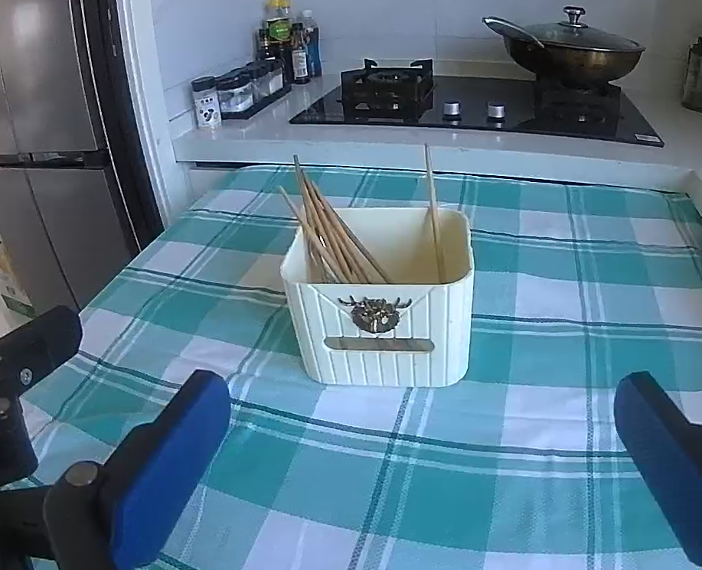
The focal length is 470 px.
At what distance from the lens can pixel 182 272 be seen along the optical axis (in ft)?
2.10

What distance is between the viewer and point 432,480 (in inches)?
14.15

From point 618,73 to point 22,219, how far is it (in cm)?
174.5

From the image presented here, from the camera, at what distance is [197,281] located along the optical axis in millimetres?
621

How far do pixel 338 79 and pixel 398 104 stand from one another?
356 millimetres

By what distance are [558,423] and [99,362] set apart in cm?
50.3

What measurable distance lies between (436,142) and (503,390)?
50.8cm

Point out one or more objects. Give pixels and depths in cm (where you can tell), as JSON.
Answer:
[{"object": "lidded wok", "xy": [571, 50], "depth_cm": 73.6}, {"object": "fridge", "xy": [28, 50]}]

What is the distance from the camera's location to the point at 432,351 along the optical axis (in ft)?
1.34

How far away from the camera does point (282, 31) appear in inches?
45.48

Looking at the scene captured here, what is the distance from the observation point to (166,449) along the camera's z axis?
95mm

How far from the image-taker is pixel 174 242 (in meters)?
0.71

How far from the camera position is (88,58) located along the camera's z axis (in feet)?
2.69

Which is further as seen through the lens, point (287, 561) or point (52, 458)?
point (52, 458)

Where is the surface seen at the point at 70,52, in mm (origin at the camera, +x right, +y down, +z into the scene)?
(-659, -490, 828)

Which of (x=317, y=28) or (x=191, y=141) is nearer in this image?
(x=191, y=141)

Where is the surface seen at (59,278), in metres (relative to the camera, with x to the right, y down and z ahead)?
(-0.990, 0.007, 1.369)

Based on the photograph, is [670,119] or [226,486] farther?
[670,119]
